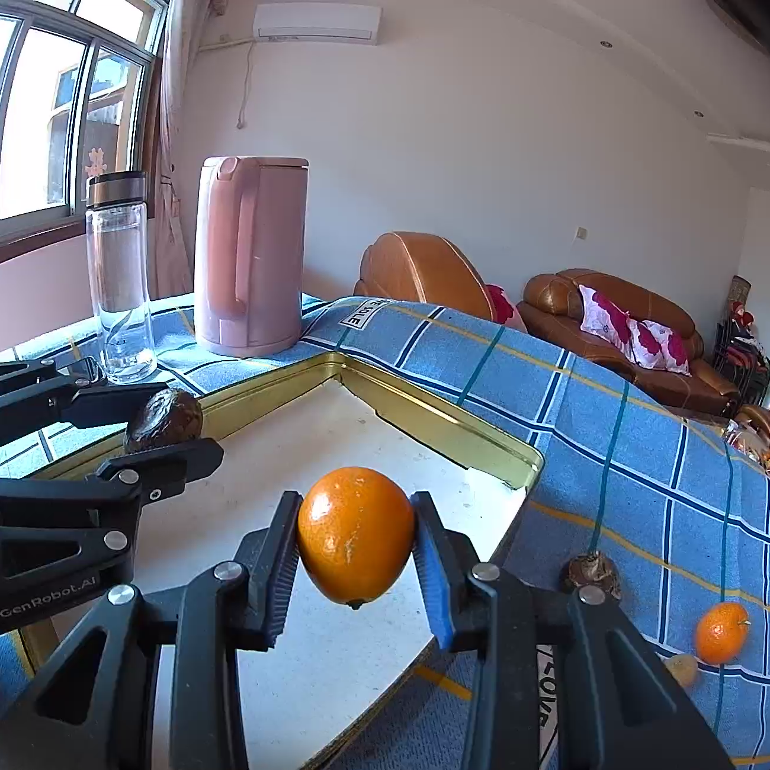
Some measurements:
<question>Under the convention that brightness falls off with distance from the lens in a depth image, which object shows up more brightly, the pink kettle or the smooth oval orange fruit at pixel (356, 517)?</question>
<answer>The smooth oval orange fruit.</answer>
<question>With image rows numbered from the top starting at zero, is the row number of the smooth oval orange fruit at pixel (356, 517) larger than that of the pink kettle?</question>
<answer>Yes.</answer>
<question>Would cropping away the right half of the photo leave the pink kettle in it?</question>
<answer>Yes.</answer>
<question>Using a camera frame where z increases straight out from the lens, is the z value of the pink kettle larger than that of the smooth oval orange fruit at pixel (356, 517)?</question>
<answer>Yes.</answer>
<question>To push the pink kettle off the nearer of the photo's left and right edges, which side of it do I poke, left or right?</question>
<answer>Right.</answer>
